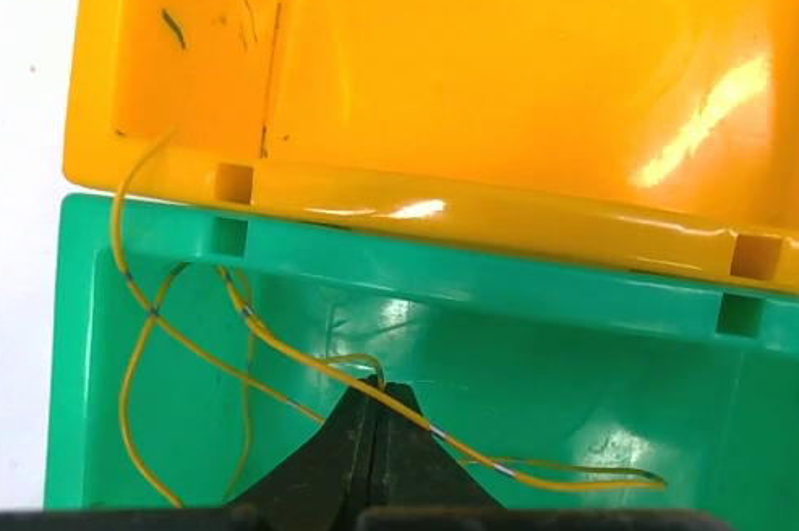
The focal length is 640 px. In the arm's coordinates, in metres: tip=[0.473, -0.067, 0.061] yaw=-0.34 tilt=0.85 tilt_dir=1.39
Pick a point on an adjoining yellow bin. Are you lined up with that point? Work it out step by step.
Adjoining yellow bin: at (683, 99)
Spot straight below the gripper: (412, 370)
Gap right in the picture ≈ 0.074 m
Gap up in the picture ≈ 0.075 m
Picture right, in the arm's axes = (cos(yaw), sin(yaw)) = (cos(-0.34), sin(-0.34)) = (0.943, -0.333)
Picture up, in the arm's axes = (-sin(yaw), cos(yaw)) = (0.333, 0.943)
Move = gap right × picture right + gap up × picture up = 0.074 × (0.943, -0.333) + 0.075 × (0.333, 0.943) = (0.095, 0.046) m
Goal = tip + move = (0.473, -0.067) + (0.095, 0.046) = (0.568, -0.021) m
Distance to move = √(0.095² + 0.046²) = 0.106 m
Lined up (within 0.02 m)? 0.106 ≥ 0.02, so no
